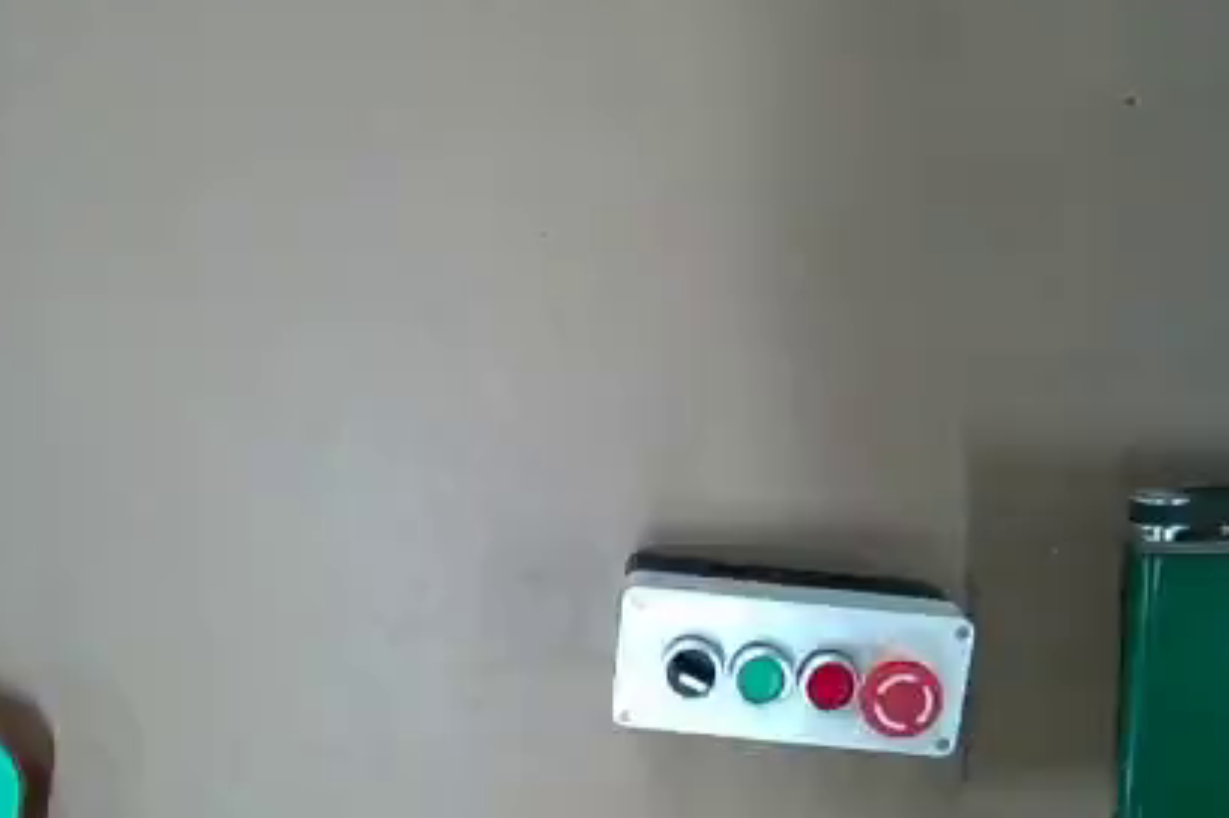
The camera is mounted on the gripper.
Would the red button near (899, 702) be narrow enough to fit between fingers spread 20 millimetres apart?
nope

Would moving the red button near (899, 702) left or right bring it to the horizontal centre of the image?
left

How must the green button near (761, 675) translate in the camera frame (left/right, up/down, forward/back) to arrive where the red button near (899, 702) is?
65 millimetres to the right / 12 millimetres down / 6 millimetres back

